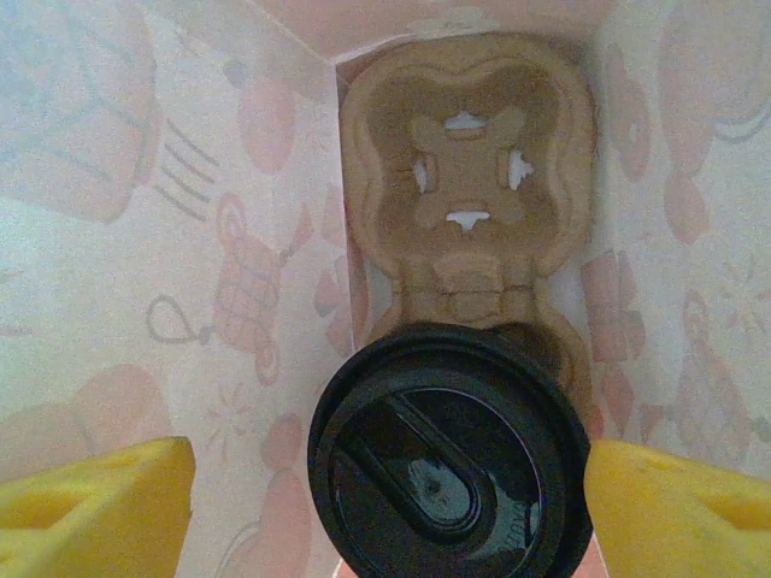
Operator: Relative to my gripper, is the black lid on the left or the right?
A) left
B) right
Robot: B
